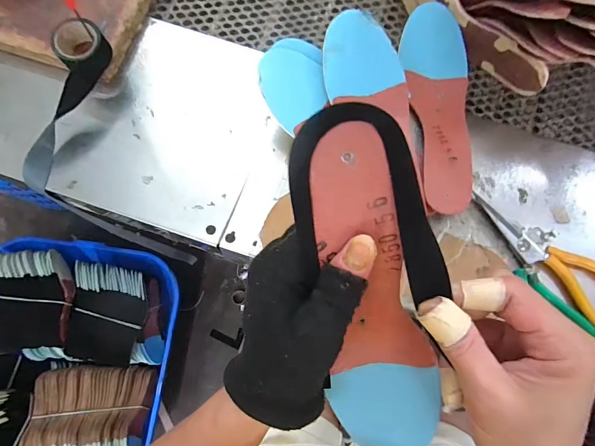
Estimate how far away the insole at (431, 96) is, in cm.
36.5
